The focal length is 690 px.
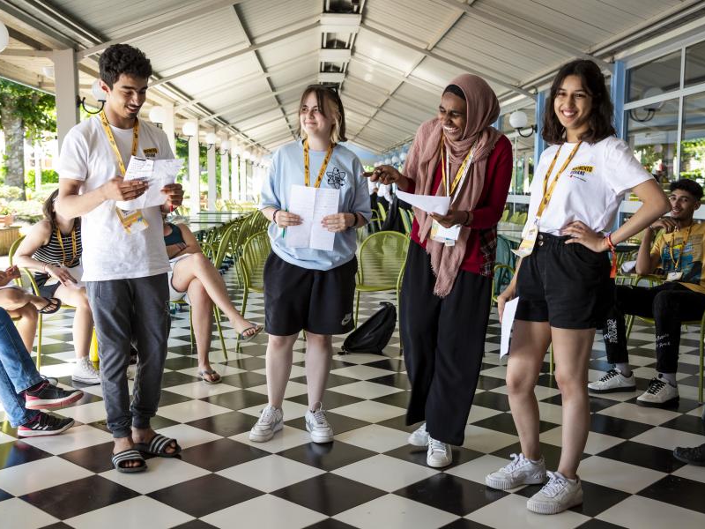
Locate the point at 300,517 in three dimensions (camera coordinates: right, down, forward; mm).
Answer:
(-180, 868, 2383)

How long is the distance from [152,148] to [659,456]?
251cm

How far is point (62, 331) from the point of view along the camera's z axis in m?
5.65

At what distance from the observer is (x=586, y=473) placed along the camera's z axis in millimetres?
2817

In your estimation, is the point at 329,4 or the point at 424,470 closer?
the point at 424,470

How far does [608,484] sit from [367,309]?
4313 mm

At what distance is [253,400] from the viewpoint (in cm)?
379

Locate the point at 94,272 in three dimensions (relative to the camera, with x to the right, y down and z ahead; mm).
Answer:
(-1000, 32, 2679)

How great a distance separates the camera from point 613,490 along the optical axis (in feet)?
8.64

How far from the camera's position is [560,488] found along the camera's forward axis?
2451mm

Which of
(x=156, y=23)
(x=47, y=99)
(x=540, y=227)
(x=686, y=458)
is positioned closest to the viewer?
(x=540, y=227)

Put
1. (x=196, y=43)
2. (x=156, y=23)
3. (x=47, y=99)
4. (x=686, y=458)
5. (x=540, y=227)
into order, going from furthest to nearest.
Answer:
1. (x=47, y=99)
2. (x=196, y=43)
3. (x=156, y=23)
4. (x=686, y=458)
5. (x=540, y=227)

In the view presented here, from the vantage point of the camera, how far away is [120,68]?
257cm

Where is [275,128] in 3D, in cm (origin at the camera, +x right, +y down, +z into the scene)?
(-287, -506, 2578)

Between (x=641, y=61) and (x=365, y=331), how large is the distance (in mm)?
5284

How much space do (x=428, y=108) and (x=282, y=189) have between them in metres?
15.1

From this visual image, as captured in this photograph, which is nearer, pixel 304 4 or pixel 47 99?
pixel 304 4

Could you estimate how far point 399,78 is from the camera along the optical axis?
50.8 feet

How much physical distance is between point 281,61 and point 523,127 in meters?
5.65

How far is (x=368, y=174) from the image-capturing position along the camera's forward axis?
2841 millimetres

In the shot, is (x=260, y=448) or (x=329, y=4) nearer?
(x=260, y=448)

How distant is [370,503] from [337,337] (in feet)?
10.0

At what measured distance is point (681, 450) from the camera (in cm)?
296
